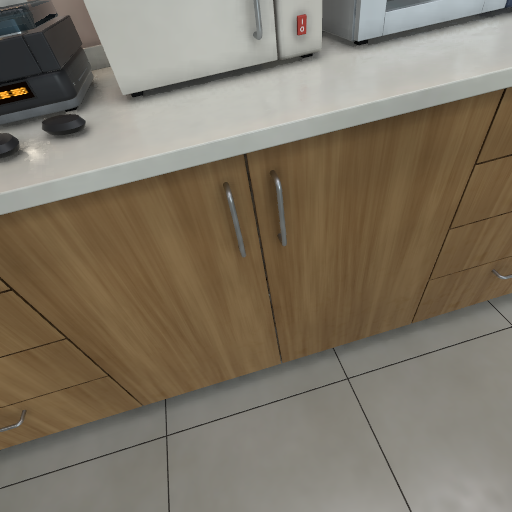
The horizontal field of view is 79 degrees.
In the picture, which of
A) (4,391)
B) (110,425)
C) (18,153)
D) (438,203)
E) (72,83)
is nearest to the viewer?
(18,153)

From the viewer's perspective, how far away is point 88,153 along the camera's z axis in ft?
1.445

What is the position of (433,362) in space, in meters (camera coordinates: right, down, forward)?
(0.593, 0.356, 1.029)

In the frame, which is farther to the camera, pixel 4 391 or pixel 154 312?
pixel 4 391

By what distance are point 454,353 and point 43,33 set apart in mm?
1342

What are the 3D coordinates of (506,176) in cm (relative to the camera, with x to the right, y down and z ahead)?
(53.3, -16.9, 65.5)

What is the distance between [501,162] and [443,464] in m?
0.785

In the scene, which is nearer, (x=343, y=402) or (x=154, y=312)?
(x=154, y=312)

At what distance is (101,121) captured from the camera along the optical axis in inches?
20.82

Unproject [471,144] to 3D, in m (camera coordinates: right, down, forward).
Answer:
(0.402, -0.208, 0.574)

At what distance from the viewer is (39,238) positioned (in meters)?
0.490

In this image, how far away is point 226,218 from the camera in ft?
1.812

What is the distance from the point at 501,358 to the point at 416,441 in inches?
16.33

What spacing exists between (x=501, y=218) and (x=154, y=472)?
1.176 metres

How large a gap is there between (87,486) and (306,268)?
928 millimetres

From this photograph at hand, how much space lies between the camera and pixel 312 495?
0.830m

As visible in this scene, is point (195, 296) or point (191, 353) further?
point (191, 353)

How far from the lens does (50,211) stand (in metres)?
0.465

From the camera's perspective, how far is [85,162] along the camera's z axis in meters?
0.420

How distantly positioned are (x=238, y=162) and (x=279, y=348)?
63.0cm

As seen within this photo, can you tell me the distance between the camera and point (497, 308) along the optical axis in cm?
113.2

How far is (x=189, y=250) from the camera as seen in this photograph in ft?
1.907

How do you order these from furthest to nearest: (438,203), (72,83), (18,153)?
(438,203)
(72,83)
(18,153)
